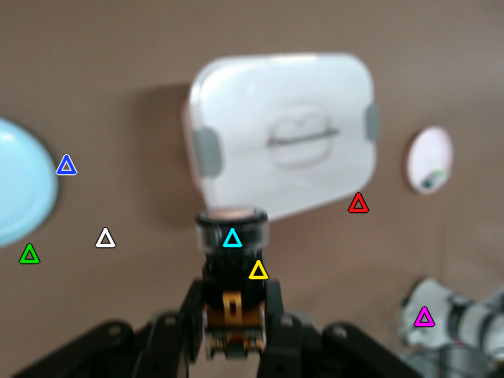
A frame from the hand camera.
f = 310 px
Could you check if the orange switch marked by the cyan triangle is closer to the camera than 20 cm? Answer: Yes
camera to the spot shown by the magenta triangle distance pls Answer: 89.5 cm
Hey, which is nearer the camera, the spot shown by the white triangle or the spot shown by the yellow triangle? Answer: The spot shown by the yellow triangle
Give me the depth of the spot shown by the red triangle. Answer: 77.3 cm
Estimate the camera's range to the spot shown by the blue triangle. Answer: 46.4 cm
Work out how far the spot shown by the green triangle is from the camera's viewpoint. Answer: 45.8 cm
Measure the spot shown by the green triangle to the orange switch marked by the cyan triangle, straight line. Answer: 46.9 cm
